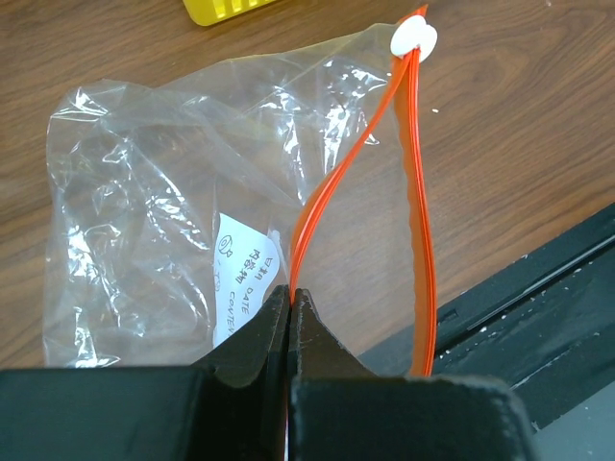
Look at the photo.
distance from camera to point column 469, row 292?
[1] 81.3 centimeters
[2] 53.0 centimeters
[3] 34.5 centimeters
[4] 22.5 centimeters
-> 3
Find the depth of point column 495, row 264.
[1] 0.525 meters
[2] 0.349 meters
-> 2
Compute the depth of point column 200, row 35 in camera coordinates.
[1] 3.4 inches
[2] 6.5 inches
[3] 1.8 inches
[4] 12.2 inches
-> 4
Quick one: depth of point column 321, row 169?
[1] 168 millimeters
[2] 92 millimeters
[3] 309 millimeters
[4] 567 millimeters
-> 3
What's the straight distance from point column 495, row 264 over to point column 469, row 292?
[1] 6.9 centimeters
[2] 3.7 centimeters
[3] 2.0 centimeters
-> 2
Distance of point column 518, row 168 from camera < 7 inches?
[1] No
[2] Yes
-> 1
